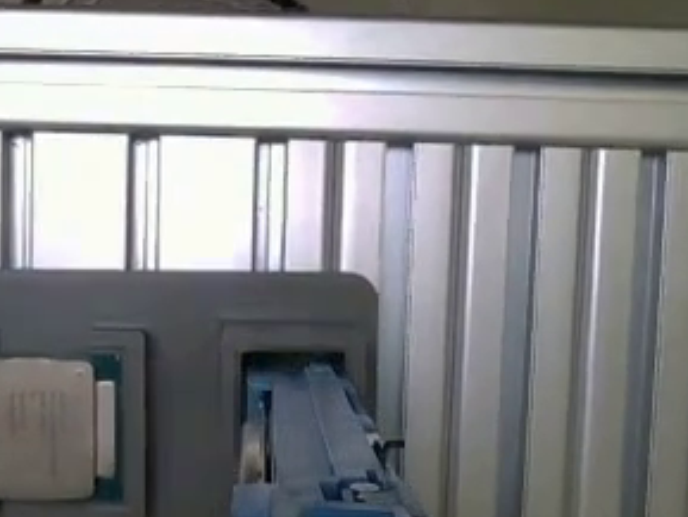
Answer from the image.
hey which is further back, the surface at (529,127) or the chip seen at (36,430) Comparing how far the surface at (529,127) and the chip seen at (36,430) are from the camera, the farther is the surface at (529,127).
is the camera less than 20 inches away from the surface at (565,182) yes
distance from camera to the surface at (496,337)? In camera coordinates, the surface at (496,337) has a depth of 12.0 inches.
